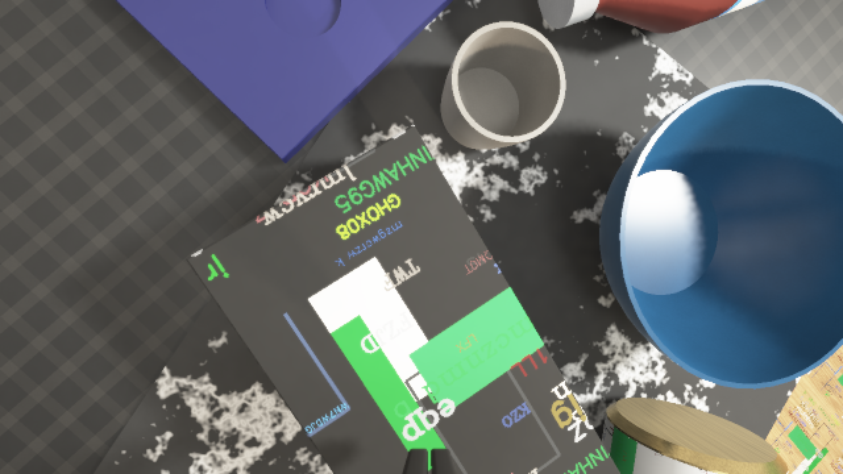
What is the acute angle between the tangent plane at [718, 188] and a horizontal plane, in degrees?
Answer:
52
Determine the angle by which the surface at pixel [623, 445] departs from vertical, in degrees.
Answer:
5
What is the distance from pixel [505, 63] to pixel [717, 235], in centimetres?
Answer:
16
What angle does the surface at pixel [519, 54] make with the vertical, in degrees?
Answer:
5
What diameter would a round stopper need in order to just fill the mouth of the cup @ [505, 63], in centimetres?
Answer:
5
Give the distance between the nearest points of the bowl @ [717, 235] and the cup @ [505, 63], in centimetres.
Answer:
4
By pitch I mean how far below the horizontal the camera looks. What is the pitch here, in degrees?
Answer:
81
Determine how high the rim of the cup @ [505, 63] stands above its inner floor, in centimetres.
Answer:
4
